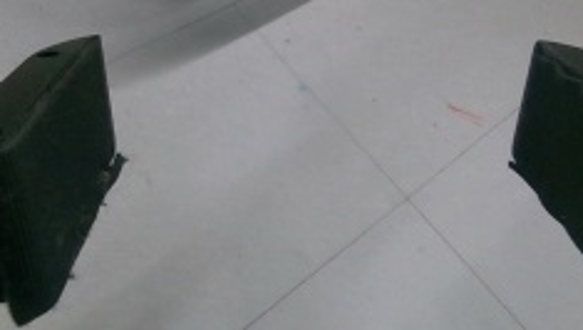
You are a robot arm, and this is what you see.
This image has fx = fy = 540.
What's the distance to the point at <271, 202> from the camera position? The camera is 16.0 centimetres from the point at <271, 202>.
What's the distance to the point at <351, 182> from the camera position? The camera is 16.7 centimetres from the point at <351, 182>.
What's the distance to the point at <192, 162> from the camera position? The camera is 16.1 centimetres from the point at <192, 162>.
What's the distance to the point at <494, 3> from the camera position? The camera is 21.4 centimetres from the point at <494, 3>.
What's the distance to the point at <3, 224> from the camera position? The camera is 7.2 centimetres from the point at <3, 224>.
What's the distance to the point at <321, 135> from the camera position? The camera is 17.3 centimetres from the point at <321, 135>.
